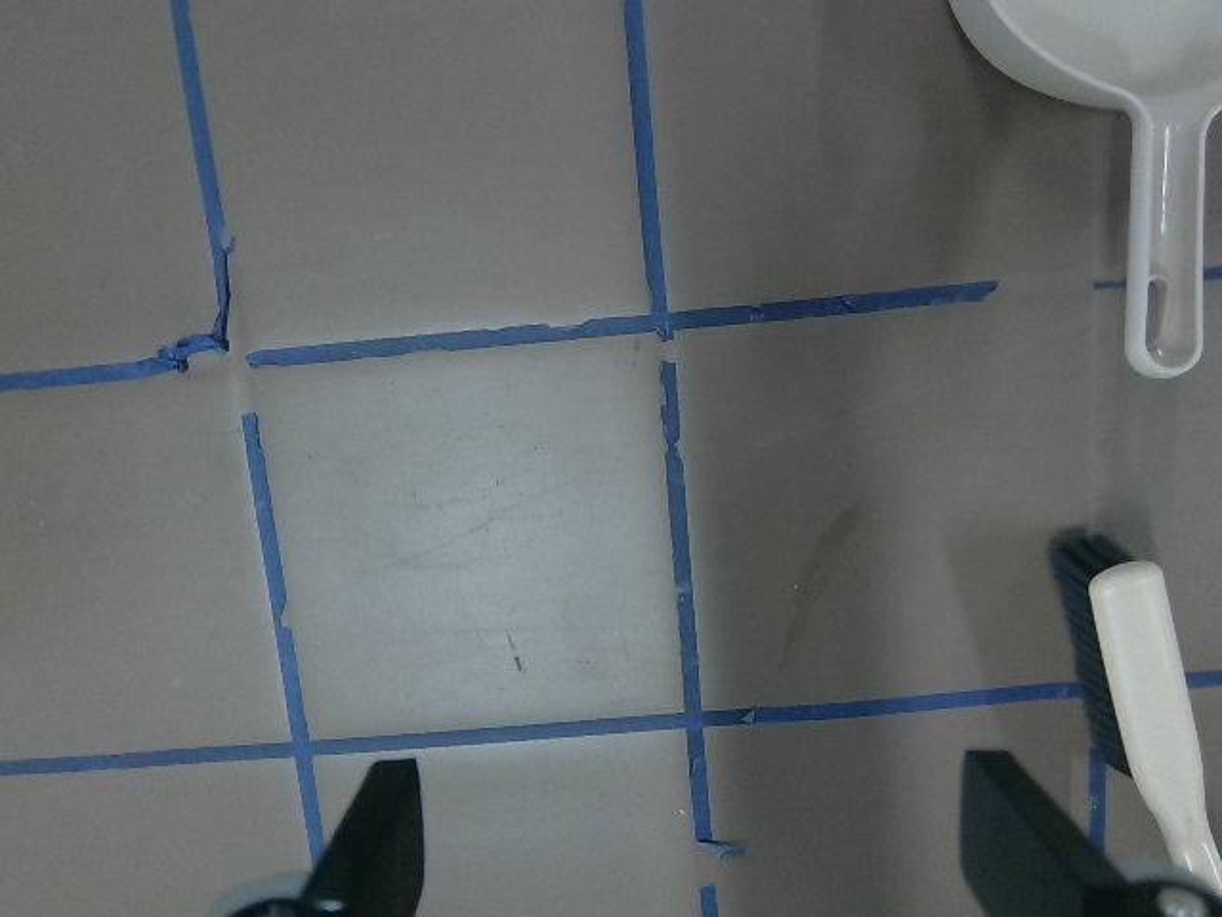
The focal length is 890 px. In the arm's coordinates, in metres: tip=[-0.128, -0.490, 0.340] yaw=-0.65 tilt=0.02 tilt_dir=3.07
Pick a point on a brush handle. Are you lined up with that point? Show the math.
Brush handle: pixel (1135, 625)
Where the gripper would land: (653, 486)
Offset right in the picture: about 0.247 m
Offset up in the picture: about -0.070 m
Picture right, in the arm's axes = (cos(yaw), sin(yaw)) = (cos(-0.65), sin(-0.65)) = (0.796, -0.605)
Picture up, in the arm's axes = (-sin(yaw), cos(yaw)) = (0.605, 0.796)
Move = offset right * picture right + offset up * picture up = 0.247 * (0.796, -0.605) + (-0.070) * (0.605, 0.796) = (0.154, -0.205) m
New position = tip + move = (-0.128, -0.490) + (0.154, -0.205) = (0.026, -0.695) m
Distance to move = sqrt(0.154^2 + (-0.205)^2) = 0.256 m
Lined up (within 0.02 m)? 0.256 >= 0.02, so no
